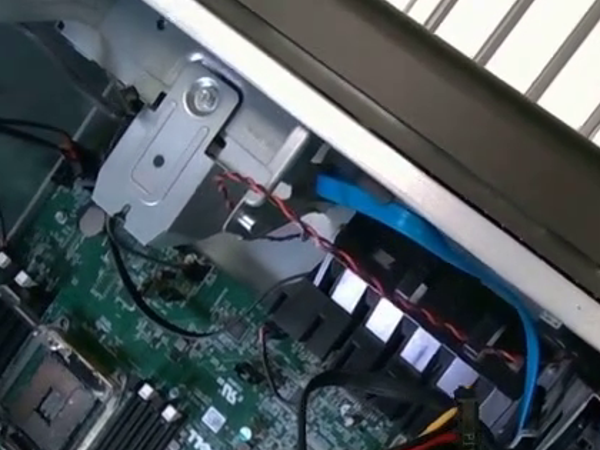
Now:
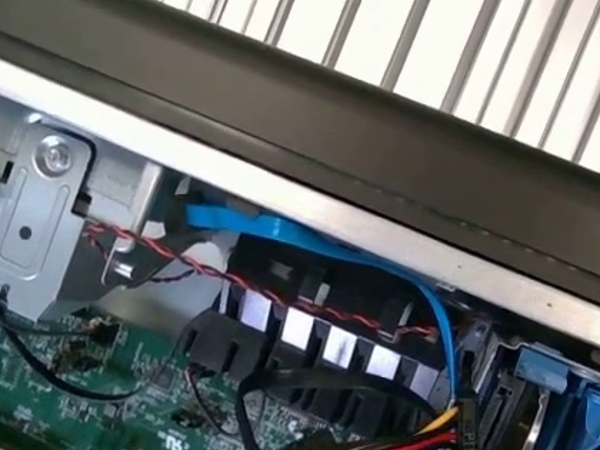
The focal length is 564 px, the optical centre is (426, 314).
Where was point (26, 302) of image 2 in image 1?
[141, 225]
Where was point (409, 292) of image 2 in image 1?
[507, 314]
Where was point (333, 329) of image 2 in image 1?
[419, 330]
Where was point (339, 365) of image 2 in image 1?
[414, 366]
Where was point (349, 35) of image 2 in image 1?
[506, 39]
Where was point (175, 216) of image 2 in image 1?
[304, 182]
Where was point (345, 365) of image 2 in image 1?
[420, 368]
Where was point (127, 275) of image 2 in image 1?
[248, 227]
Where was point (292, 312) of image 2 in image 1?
[384, 302]
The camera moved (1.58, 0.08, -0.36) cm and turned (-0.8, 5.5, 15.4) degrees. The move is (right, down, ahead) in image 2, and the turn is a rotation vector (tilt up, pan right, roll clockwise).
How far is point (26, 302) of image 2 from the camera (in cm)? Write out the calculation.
In image 1: (141, 225)
Lens distortion: too large to triangulate
Depth ≈ 25.6 cm
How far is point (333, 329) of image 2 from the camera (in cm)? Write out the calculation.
In image 1: (419, 330)
Lens distortion: small
Without the rotation = (419, 330) rotated by (0.8, -5.5, -15.4) degrees = (369, 331)
Parallax in x = 369 - 333 = 36 px
Pixels from centre = 369 - 426 = -57 px
Depth = (focal length * move right - pixels from centre * move ahead) / parallax = (564 * 1.58 - (-57) * (-0.36)) / 36 = (891.12 - 20.52) / 36 = 870.6 / 36 = 24.2 cm
